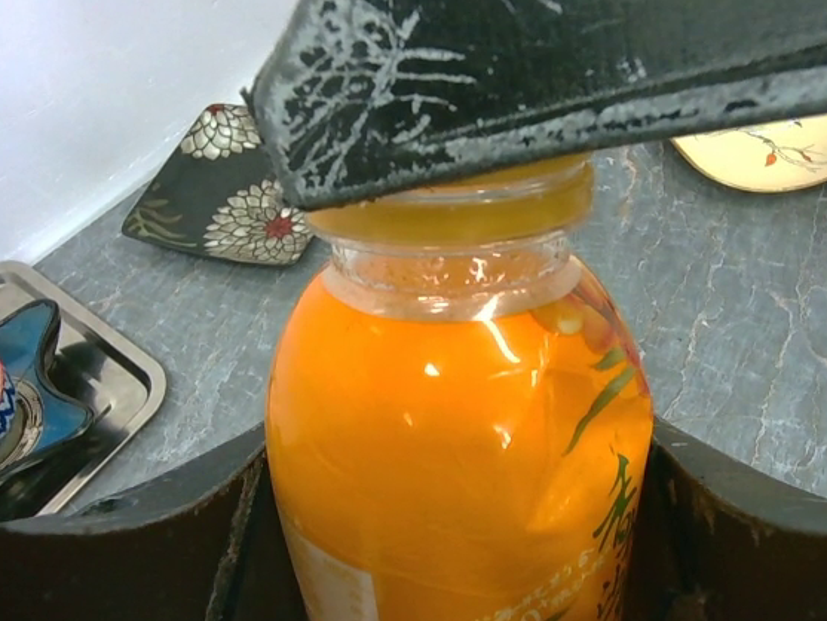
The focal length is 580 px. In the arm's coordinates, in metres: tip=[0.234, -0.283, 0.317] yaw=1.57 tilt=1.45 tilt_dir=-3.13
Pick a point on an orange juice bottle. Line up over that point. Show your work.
Orange juice bottle: pixel (461, 401)
Spot straight below the gripper: (497, 586)
Error right in the image ~ 0.004 m
Error up in the image ~ -0.035 m (as if seen from straight overhead; perspective puts the point's pixel above the landing spot)
Image right, in the arm's axes = (cos(yaw), sin(yaw)) = (cos(1.57), sin(1.57)) = (0.001, 1.000)
Image up, in the arm's axes = (-sin(yaw), cos(yaw)) = (-1.000, 0.001)
Move = error right * image right + error up * image up = 0.004 * (0.001, 1.000) + (-0.035) * (-1.000, 0.001) = (0.035, 0.004) m
Target = tip + move = (0.234, -0.283) + (0.035, 0.004) = (0.269, -0.279) m
Length of the move = sqrt(0.035**2 + 0.004**2) = 0.035 m
Lined up to begin with (within 0.02 m)? 0.035 >= 0.02, so no
